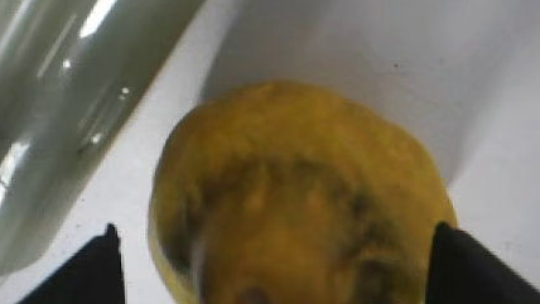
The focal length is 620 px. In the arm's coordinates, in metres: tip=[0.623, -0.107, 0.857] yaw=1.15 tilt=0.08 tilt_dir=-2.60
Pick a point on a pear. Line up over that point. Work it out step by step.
Pear: pixel (298, 235)
Where the gripper would land: (275, 264)
Error right in the image ≈ 0.005 m
Error up in the image ≈ 0.011 m
Image right, in the arm's axes = (cos(yaw), sin(yaw)) = (cos(1.15), sin(1.15)) = (0.408, 0.913)
Image up, in the arm's axes = (-sin(yaw), cos(yaw)) = (-0.913, 0.408)
Move = error right × image right + error up × image up = 0.005 × (0.408, 0.913) + 0.011 × (-0.913, 0.408) = (-0.008, 0.009) m
Target = tip + move = (0.623, -0.107) + (-0.008, 0.009) = (0.615, -0.098) m
Length of the move = √((-0.008)² + 0.009²) = 0.012 m
Lined up before moving (within 0.02 m)? 0.012 < 0.02, so yes
